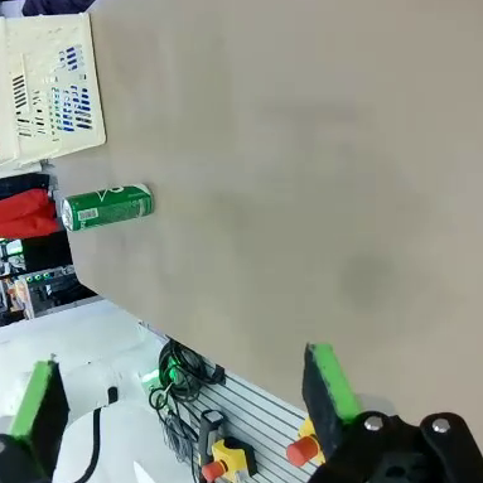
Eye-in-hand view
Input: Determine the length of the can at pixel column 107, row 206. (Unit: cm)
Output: Estimated 14.1 centimetres.
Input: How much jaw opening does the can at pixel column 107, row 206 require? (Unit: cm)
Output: Roughly 5.2 centimetres.
